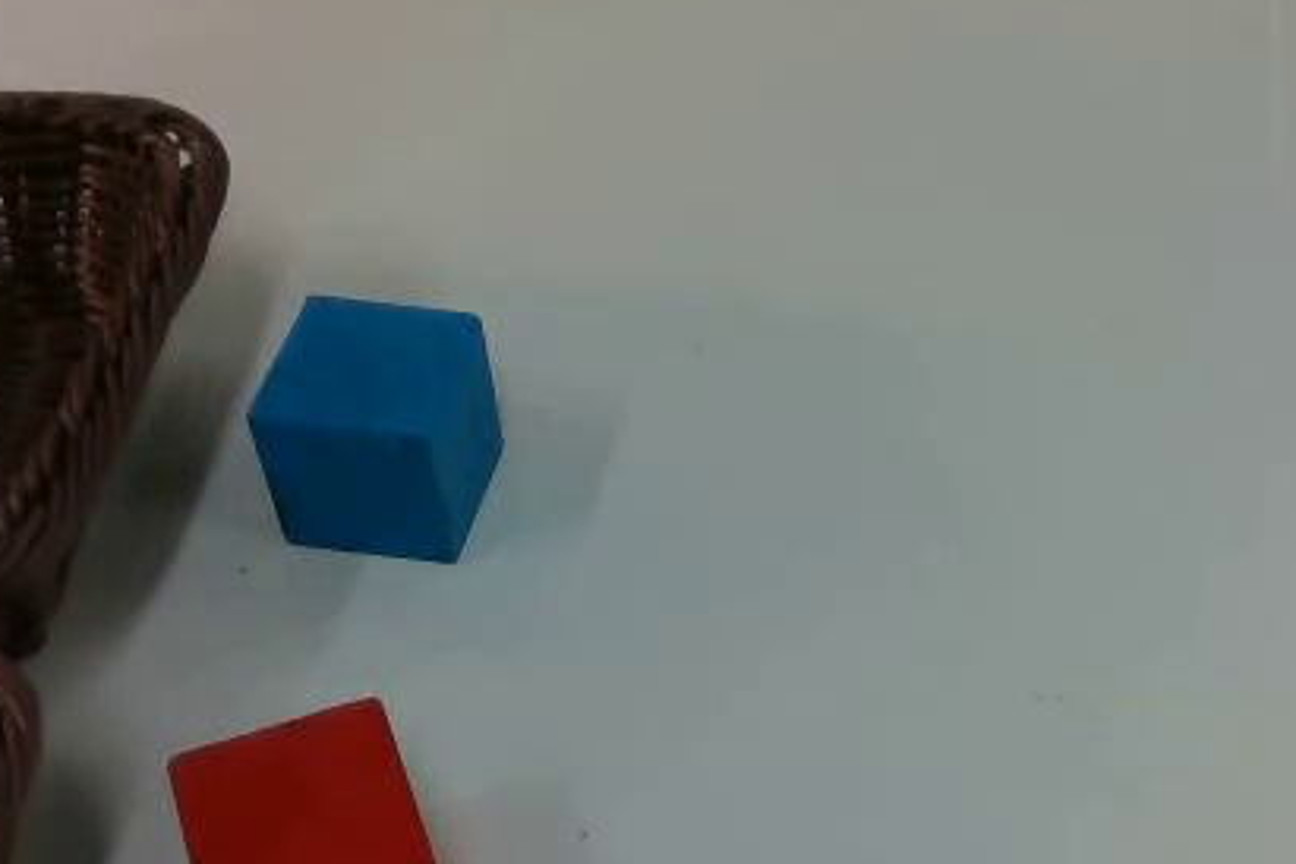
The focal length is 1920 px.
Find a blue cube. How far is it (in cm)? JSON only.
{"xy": [373, 411], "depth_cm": 49.3}
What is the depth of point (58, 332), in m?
0.566
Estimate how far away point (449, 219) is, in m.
0.623
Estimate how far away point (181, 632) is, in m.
0.509
